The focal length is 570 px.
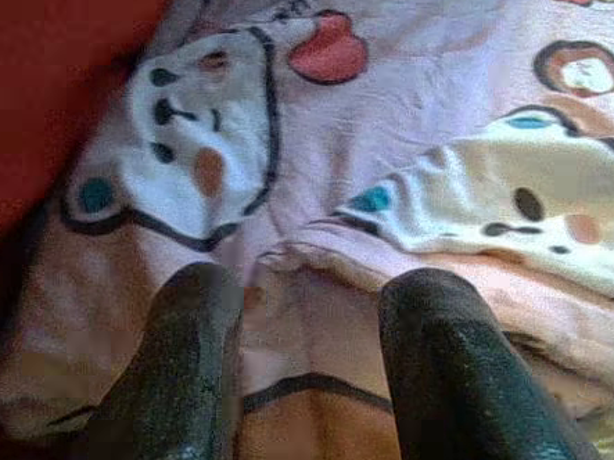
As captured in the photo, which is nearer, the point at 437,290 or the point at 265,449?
the point at 437,290

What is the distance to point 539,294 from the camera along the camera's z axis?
32.1cm

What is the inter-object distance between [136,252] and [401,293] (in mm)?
287

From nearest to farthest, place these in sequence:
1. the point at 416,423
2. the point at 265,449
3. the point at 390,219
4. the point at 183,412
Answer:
the point at 183,412 → the point at 416,423 → the point at 265,449 → the point at 390,219

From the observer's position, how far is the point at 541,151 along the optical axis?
373 mm

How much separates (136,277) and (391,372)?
284mm

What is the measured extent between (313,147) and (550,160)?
0.519 ft

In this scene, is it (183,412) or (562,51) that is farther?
(562,51)

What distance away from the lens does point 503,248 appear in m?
0.33

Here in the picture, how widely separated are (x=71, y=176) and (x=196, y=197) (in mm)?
90

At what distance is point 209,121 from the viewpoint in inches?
16.25

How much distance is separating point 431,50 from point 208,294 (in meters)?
0.43

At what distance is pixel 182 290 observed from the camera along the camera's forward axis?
3.53 inches

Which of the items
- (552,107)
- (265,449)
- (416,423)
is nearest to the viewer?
(416,423)

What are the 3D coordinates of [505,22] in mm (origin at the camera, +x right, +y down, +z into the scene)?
(170, -179, 511)

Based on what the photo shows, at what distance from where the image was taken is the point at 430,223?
35.1cm

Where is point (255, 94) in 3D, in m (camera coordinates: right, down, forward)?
(-0.040, -0.101, 0.428)

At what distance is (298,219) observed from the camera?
37.8 cm

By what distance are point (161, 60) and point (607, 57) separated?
14.72 inches

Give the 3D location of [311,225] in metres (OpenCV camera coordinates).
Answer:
(0.001, -0.003, 0.344)

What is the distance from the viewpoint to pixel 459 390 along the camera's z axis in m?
0.07

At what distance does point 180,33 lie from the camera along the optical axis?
0.52 m
